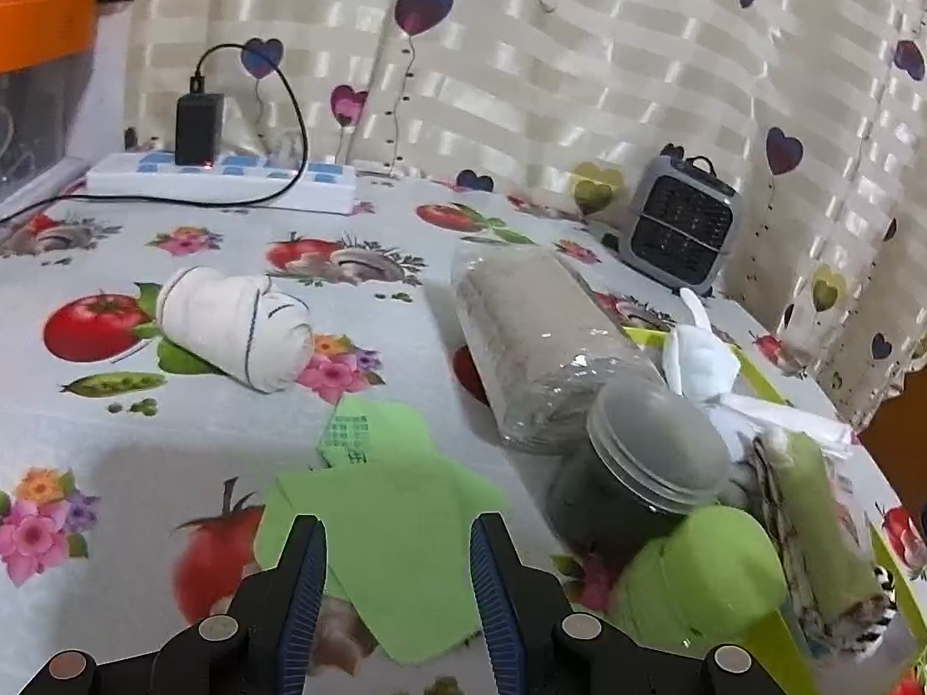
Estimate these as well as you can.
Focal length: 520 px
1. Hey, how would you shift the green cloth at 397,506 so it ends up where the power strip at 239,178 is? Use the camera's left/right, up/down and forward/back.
Left by 13.7 cm, up by 23.6 cm and forward by 20.1 cm
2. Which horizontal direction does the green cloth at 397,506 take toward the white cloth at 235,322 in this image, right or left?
Left
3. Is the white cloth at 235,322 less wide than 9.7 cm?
Yes
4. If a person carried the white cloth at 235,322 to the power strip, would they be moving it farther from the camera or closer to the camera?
Farther
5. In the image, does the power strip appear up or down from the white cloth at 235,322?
Up
